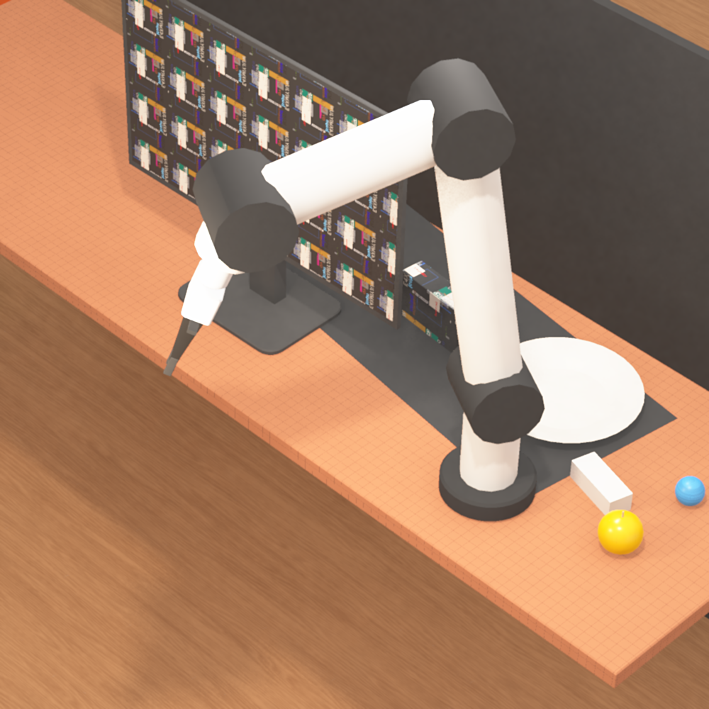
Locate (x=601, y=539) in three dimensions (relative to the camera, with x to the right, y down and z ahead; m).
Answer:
(0.341, 0.256, 3.314)

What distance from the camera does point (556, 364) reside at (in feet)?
11.913

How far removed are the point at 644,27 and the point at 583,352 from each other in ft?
1.693

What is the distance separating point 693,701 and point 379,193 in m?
1.228

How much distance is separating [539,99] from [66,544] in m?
1.202

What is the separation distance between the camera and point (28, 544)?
436.8cm

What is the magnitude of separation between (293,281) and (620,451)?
60.9 cm

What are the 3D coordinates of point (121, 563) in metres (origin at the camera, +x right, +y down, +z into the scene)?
(-0.421, 0.377, 4.336)

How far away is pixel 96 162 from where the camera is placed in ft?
13.166

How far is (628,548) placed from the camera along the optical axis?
330.4 cm

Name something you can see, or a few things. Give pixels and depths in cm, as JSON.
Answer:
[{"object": "block", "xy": [600, 483], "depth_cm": 339.6}, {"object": "monitor", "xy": [277, 115], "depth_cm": 346.9}]

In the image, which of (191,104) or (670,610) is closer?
(670,610)

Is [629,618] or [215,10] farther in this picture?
[215,10]

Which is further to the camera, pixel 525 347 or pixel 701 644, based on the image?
pixel 701 644

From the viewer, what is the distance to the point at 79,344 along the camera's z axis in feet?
15.754

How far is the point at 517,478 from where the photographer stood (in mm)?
3394

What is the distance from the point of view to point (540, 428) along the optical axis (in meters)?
3.516

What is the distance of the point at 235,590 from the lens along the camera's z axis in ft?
14.075
